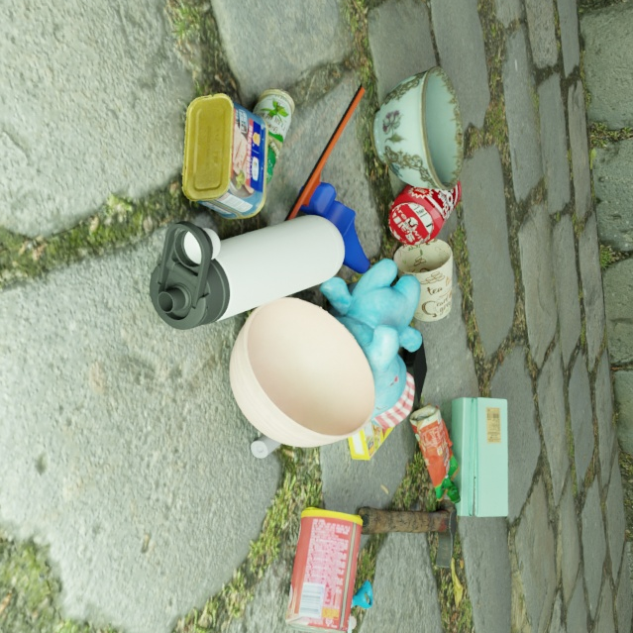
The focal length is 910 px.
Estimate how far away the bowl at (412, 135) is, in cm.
120.7
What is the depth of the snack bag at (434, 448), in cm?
132.0
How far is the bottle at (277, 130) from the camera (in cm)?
89.7
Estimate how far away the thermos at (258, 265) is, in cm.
81.4
